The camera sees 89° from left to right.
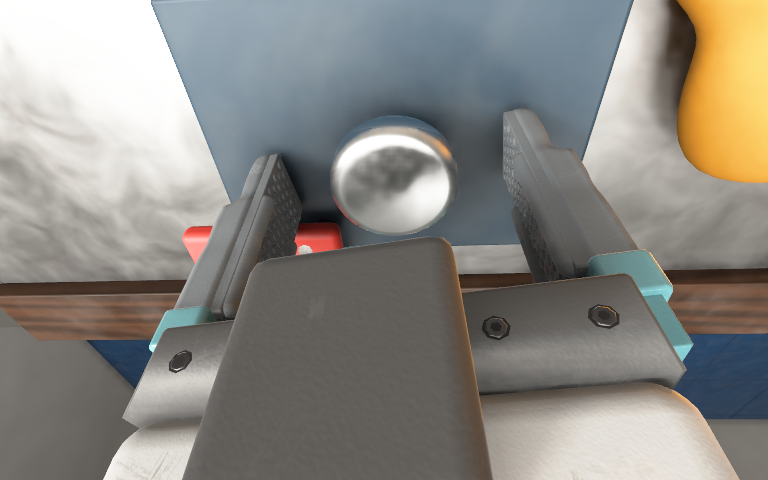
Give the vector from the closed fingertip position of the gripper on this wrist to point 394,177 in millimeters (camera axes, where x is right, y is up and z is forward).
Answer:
(0, -10, -29)

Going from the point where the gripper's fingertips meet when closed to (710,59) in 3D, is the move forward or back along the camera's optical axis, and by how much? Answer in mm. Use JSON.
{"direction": "forward", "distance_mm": 44}

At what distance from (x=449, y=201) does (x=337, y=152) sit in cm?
4.1

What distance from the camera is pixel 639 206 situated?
0.323m

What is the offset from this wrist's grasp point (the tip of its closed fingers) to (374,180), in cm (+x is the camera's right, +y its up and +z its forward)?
(-0.7, -1.1, -2.8)

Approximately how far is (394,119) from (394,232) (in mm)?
41

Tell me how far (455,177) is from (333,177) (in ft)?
0.132

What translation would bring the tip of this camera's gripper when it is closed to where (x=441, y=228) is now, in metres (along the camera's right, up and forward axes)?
(0.023, -0.025, 0.024)

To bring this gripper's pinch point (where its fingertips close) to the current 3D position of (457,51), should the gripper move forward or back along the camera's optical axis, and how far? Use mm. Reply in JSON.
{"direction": "back", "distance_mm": 27}

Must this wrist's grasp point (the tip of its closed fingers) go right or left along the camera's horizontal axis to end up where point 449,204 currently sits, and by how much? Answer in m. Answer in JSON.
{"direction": "right", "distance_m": 0.019}

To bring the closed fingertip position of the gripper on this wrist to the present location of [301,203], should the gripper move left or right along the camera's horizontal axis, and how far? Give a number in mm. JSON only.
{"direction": "left", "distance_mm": 40}

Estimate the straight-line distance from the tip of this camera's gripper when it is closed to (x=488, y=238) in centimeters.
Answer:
6.1

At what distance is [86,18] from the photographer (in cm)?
24.0

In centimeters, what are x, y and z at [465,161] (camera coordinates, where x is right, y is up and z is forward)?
(3.3, 3.2, 15.6)

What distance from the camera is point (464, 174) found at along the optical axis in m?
0.160

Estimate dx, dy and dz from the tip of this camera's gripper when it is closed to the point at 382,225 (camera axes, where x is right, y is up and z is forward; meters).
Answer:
(-0.004, -0.025, -0.015)

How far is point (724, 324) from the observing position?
0.393 m

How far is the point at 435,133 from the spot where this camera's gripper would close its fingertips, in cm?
3.5

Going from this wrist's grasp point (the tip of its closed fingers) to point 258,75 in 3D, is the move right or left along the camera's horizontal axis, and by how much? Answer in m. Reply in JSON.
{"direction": "left", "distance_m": 0.047}

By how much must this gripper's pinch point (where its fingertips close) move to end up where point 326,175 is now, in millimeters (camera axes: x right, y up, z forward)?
(-28, -4, 7)
